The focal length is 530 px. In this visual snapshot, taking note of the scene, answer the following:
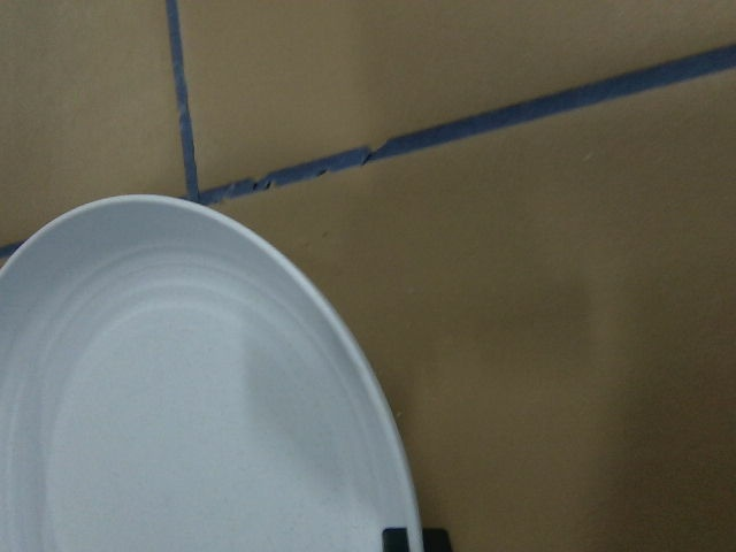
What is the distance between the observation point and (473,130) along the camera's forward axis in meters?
0.263

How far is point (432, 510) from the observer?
0.876ft

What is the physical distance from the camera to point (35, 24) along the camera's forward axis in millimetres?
425

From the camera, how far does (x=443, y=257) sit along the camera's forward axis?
26.8cm

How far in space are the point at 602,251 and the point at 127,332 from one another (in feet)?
0.670

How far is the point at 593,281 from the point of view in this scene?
23.7 cm

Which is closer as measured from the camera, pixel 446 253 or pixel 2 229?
pixel 446 253

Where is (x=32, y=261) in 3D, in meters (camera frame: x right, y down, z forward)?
(-0.131, -0.005, 0.206)

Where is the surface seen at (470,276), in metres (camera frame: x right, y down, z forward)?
(0.050, 0.001, 0.262)

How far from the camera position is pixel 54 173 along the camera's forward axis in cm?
40.8

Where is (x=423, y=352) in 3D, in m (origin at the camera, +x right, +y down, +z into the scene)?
(0.028, 0.040, 0.272)

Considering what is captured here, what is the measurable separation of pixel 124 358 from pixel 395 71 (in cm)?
19.3

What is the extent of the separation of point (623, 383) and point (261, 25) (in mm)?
280

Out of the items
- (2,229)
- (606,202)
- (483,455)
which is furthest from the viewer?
(2,229)

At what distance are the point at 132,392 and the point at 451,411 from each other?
14.7cm

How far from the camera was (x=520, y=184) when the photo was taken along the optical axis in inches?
9.92

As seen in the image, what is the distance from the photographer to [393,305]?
279 mm

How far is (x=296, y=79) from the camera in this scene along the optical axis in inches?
12.20

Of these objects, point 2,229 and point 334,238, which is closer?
point 334,238

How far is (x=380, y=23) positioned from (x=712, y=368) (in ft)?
0.756

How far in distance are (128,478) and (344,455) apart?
3.67 inches

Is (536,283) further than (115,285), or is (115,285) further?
(536,283)

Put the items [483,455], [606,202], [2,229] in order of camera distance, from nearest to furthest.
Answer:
[606,202] → [483,455] → [2,229]
